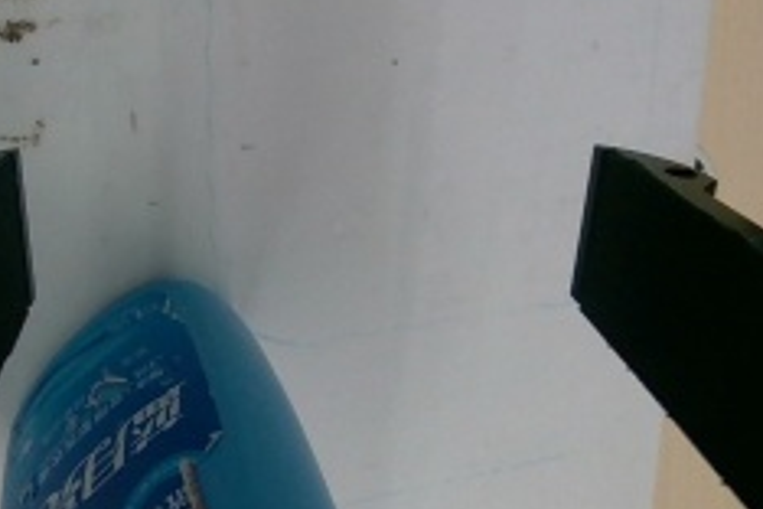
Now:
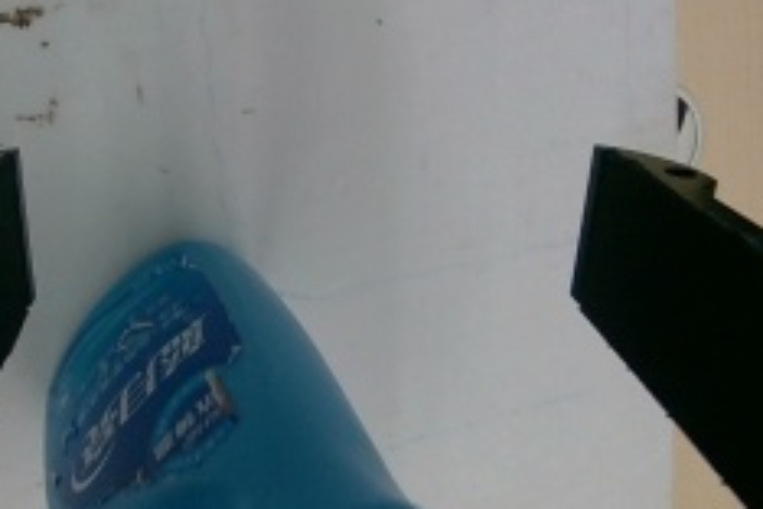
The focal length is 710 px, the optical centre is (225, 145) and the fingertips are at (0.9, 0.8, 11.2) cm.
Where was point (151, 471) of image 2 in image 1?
out of view
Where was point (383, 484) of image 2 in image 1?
out of view
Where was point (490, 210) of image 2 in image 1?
[492, 264]
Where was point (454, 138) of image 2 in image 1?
[461, 188]
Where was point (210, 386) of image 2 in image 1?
[183, 479]
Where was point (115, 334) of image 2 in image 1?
[87, 383]
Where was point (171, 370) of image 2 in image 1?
[142, 444]
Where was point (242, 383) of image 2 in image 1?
[218, 478]
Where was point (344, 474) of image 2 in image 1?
out of view
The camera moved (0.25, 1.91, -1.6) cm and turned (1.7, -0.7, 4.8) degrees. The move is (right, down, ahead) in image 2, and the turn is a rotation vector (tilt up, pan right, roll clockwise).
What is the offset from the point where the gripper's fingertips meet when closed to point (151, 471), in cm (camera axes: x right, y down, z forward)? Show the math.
Match in image 1: out of view, so can't triangulate
Depth by eye ≈ 15.0 cm
Right of the camera = (x − centre x) × depth ÷ focal length = (151 − 225) × 15.0 ÷ 710 = -1.6 cm
Down from the camera = (y − centre y) × depth ÷ focal length = (471 − 145) × 15.0 ÷ 710 = 6.9 cm
Offset = (right, down, depth) − fingertips = (-1.6, 6.9, 15.0) − (0.9, 0.8, 11.2) = (-2.5, 6.1, 3.8) cm
If I closed now, would that point be between the fingertips? no
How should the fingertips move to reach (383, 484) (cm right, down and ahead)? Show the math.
Match in image 1: out of view, so can't triangulate
Depth by eye ≈ 12.5 cm
Right of the camera = (x − centre x) × depth ÷ focal length = (383 − 225) × 12.5 ÷ 710 = 2.8 cm
Down from the camera = (y − centre y) × depth ÷ focal length = (484 − 145) × 12.5 ÷ 710 = 6.0 cm
Offset = (right, down, depth) − fingertips = (2.8, 6.0, 12.5) − (0.9, 0.8, 11.2) = (1.9, 5.2, 1.3) cm
If I closed now, would that point be between the fingertips? no
